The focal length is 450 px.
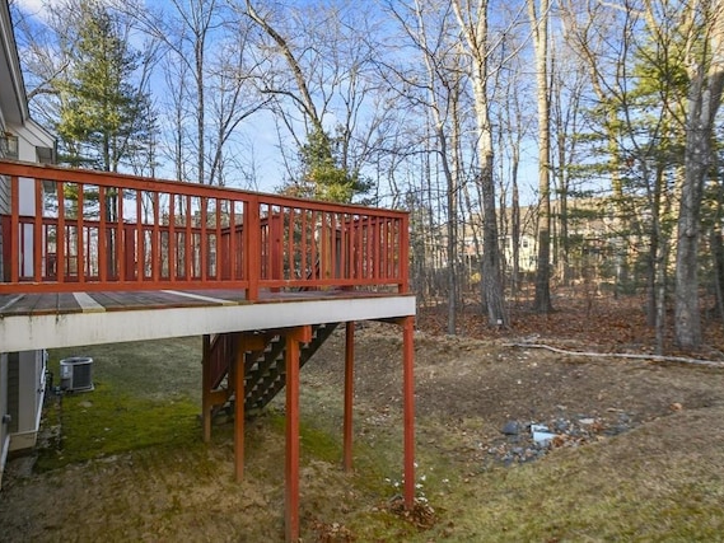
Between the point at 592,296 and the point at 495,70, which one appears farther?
the point at 592,296

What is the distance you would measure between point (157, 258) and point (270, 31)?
1452 centimetres

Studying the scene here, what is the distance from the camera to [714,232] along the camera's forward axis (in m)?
9.34

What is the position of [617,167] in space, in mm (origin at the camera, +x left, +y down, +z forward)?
(-5734, -2344, 10242)

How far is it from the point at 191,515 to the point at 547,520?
316 cm

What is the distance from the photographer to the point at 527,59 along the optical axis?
14462 millimetres

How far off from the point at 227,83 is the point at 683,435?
18.4 meters

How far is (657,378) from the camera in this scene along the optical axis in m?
6.82

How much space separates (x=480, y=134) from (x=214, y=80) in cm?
1189

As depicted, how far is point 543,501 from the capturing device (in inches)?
159

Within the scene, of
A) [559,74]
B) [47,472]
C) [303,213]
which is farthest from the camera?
[559,74]

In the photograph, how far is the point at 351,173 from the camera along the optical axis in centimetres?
1255

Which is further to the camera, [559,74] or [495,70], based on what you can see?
[559,74]

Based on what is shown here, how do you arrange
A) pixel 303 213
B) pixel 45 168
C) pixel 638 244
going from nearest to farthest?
pixel 45 168, pixel 303 213, pixel 638 244

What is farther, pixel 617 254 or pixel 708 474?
pixel 617 254

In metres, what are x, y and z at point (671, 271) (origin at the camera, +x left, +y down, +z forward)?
(-7.32, 0.00, 10.86)

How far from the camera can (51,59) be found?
623 inches

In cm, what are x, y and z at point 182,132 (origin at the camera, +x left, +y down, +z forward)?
(806, -622, 1967)

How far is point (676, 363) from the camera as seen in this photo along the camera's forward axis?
749cm

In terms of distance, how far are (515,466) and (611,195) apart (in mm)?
8637

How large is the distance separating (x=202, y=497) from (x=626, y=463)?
4.12 meters

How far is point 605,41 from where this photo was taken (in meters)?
9.44

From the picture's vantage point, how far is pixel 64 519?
3966 millimetres
